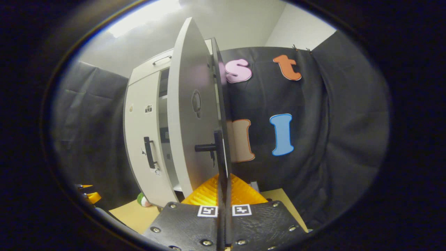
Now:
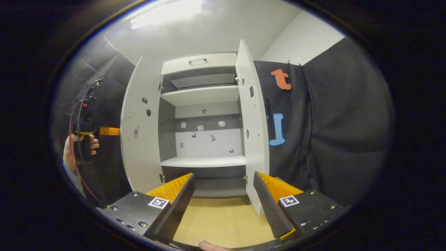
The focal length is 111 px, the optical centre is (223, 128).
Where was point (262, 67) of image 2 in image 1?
[260, 54]
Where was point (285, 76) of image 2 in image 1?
[292, 63]
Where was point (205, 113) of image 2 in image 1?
hidden
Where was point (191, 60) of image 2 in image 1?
[155, 61]
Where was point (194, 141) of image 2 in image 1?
hidden
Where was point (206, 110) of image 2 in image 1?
hidden
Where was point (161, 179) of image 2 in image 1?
hidden
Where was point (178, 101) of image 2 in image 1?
hidden
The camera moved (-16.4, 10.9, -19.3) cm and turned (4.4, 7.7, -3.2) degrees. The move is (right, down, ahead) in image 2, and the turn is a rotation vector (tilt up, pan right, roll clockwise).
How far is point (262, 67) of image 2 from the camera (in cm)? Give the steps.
Match in image 1: (260, 54)
Lens distortion: too large to triangulate
Depth by eye ≈ 92.5 cm
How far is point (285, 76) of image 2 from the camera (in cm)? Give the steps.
Match in image 1: (292, 63)
Lens distortion: too large to triangulate
Depth by eye ≈ 88.7 cm
